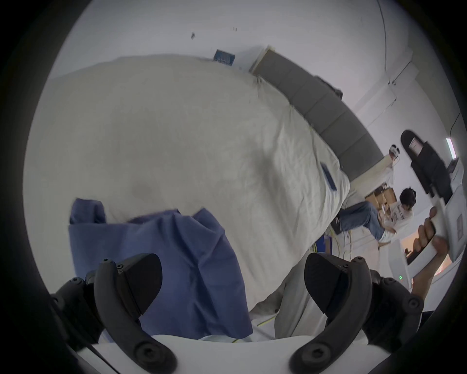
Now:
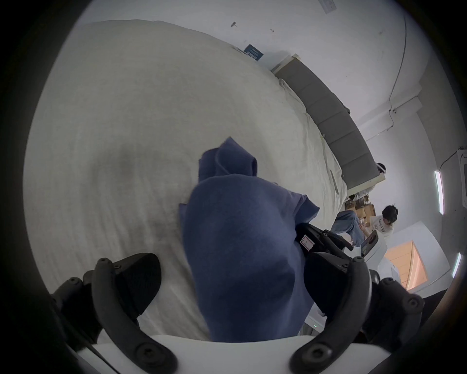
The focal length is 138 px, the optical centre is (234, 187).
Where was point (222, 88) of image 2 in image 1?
[146, 120]
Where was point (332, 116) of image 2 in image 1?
[318, 102]
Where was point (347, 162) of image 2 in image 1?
[345, 150]
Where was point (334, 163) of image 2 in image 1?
[329, 155]
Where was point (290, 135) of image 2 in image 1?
[244, 138]
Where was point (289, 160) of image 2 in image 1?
[226, 172]
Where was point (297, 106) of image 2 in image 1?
[276, 101]
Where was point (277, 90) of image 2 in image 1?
[245, 91]
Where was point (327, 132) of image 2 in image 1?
[316, 121]
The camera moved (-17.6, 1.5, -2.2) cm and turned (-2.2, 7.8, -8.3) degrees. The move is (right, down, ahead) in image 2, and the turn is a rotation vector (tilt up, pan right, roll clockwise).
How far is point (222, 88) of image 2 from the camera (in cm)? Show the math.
In image 1: (146, 120)
Lens distortion: too large to triangulate
Depth by eye: about 23.2 cm
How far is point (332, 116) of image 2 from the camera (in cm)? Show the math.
In image 1: (318, 102)
Lens distortion: too large to triangulate
Depth by eye: about 68.9 cm
